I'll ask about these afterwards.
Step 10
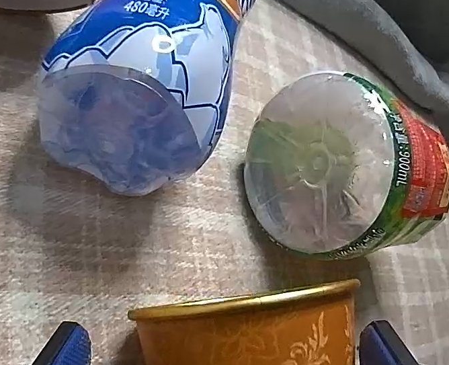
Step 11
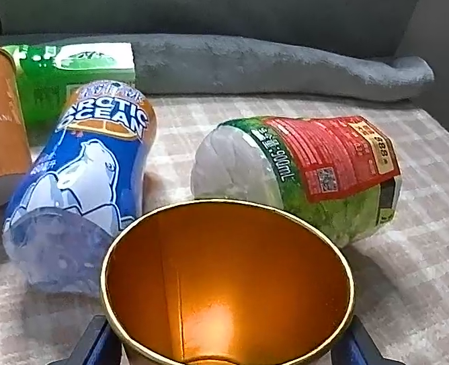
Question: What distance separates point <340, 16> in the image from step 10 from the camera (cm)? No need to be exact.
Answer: 35 cm

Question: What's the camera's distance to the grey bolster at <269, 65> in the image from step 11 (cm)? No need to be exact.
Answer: 41 cm

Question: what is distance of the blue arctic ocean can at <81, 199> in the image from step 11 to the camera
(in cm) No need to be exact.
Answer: 17 cm

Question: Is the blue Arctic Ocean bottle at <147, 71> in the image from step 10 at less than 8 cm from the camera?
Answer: no

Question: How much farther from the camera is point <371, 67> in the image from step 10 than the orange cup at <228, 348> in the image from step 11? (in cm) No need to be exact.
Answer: 25 cm

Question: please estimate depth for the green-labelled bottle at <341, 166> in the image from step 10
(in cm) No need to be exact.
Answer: 16 cm

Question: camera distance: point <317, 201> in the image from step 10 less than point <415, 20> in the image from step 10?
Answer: yes

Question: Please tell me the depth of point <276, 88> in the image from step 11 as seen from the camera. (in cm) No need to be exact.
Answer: 42 cm

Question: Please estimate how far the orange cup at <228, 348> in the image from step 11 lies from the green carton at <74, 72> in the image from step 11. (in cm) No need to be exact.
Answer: 23 cm

